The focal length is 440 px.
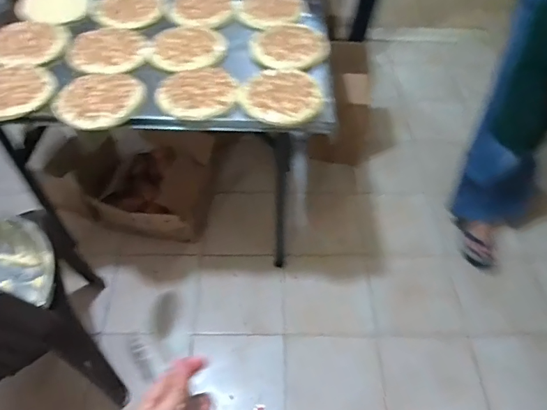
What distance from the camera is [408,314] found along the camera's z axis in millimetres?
1536

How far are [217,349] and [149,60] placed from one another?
92.5 cm

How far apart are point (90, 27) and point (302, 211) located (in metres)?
0.95

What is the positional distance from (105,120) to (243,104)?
12.91 inches

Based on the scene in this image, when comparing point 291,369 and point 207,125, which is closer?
point 207,125

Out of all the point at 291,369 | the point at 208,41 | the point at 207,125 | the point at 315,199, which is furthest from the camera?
the point at 315,199

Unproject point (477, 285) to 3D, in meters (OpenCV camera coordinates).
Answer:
(0.723, 0.285, 1.582)

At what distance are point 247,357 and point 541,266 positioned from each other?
3.613 ft

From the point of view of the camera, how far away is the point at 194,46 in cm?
125.0

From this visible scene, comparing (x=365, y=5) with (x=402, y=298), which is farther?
(x=365, y=5)

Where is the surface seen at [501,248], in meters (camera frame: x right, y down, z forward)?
(0.848, 0.162, 1.655)

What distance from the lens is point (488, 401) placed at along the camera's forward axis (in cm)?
134.6

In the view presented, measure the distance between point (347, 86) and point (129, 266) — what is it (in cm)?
112.2

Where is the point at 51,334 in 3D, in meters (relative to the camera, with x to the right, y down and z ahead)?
(-0.480, 0.279, 0.960)

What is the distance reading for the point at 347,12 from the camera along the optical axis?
7.648 ft

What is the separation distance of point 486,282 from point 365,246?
43.6 centimetres

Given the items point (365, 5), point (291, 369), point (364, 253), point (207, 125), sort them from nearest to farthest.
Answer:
point (207, 125) < point (291, 369) < point (364, 253) < point (365, 5)

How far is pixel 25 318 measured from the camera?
89.3cm

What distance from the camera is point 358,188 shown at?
6.360ft

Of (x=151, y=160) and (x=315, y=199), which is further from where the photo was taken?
(x=315, y=199)

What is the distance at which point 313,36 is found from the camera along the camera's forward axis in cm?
124.3

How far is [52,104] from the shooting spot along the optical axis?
3.486 ft

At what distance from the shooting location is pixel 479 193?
66.05 inches
